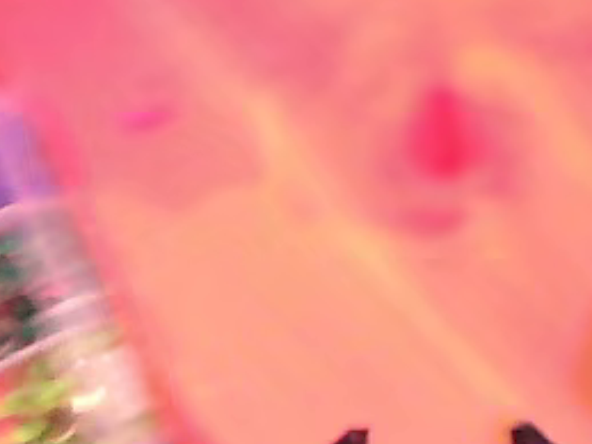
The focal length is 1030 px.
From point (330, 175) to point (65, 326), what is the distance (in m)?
0.057

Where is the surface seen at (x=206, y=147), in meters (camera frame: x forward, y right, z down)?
(0.200, -0.017, -0.014)

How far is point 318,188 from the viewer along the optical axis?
192mm

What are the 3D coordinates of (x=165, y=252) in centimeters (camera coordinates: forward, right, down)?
(20.4, -2.5, 0.6)

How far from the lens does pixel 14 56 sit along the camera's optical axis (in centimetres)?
21.2

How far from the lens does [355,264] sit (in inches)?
7.53

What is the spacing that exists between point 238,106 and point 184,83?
1.2cm

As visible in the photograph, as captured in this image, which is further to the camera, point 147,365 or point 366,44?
point 147,365

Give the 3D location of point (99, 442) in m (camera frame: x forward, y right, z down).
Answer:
(0.198, -0.036, 0.041)

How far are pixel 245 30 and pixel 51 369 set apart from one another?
7.4cm

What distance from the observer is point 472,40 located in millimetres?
180

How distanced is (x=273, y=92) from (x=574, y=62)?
56mm

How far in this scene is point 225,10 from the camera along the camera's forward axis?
196 millimetres

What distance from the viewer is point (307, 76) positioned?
0.191 metres

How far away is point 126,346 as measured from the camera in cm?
20.6

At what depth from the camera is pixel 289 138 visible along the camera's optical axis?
0.635ft

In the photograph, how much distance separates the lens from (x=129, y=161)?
0.206 m
